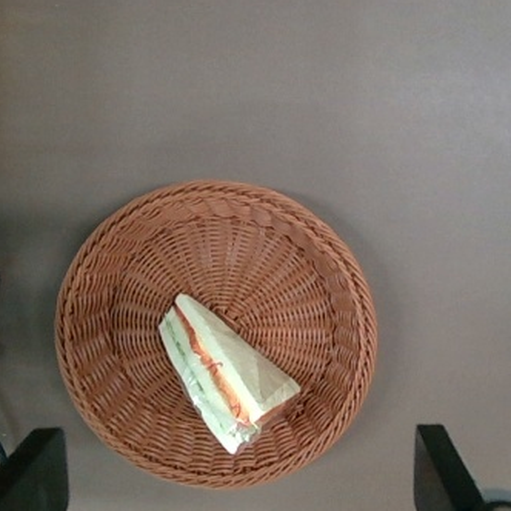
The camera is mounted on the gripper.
In the sentence 'the basket at <131, 305> is ___ than the sandwich', which word makes the sentence false, bigger or smaller?
Smaller

Once the photo is flipped left to right, which side of the frame holds the basket at <131, 305>, left or right?
Right

Is the basket at <131, 305> closer to the left or right edge of the photo?
Left

